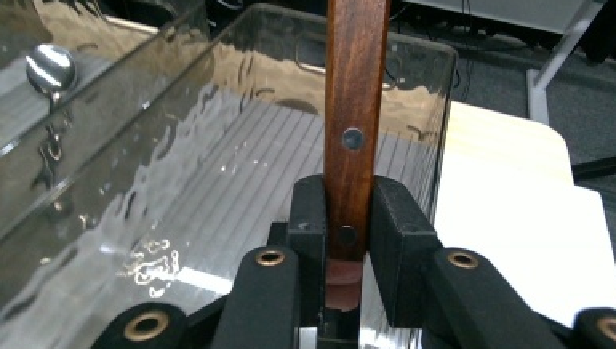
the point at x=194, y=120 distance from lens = 22.9 cm
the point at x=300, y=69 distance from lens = 28.6 cm
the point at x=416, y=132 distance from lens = 28.2 cm
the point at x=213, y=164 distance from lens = 25.7 cm
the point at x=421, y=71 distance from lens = 25.2 cm
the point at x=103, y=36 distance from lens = 32.8 cm
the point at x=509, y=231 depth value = 23.6 cm
